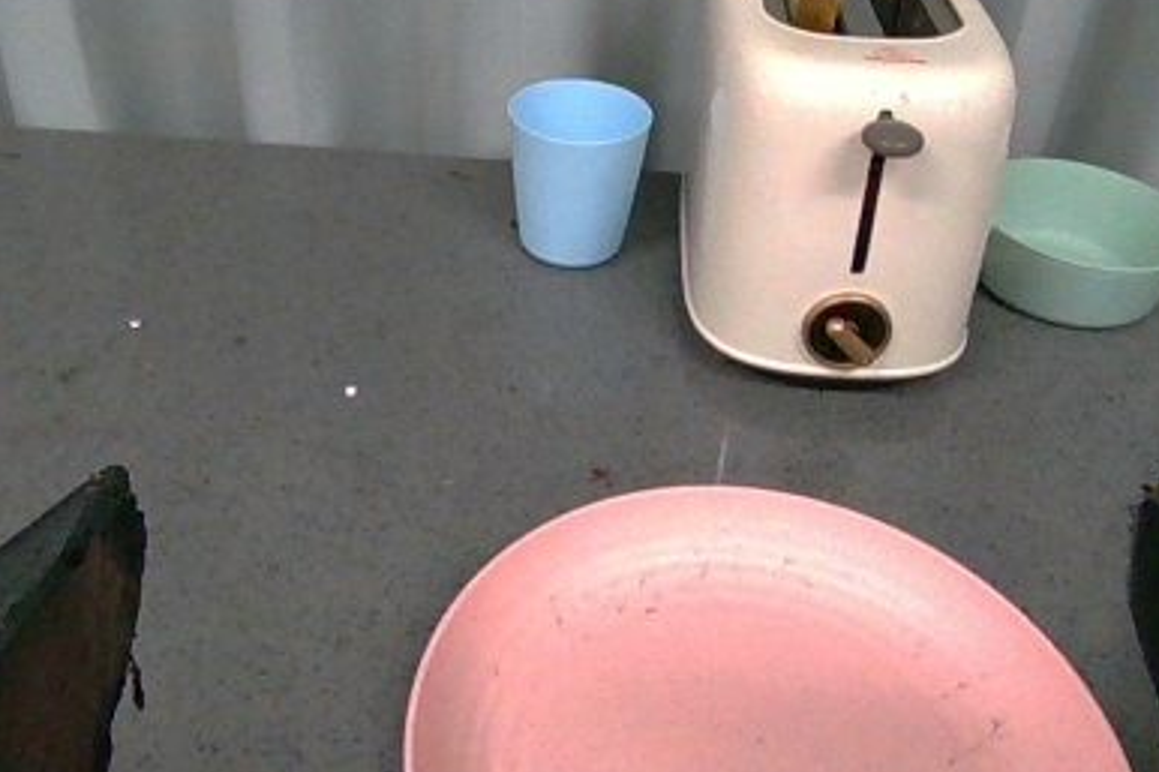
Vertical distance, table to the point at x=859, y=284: 0.07 m
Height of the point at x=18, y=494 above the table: 0.00 m
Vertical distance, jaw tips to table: 0.28 m
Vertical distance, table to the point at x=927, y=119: 0.15 m
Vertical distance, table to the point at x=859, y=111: 0.15 m
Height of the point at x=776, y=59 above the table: 0.16 m
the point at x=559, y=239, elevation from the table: 0.02 m
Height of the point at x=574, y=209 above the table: 0.04 m
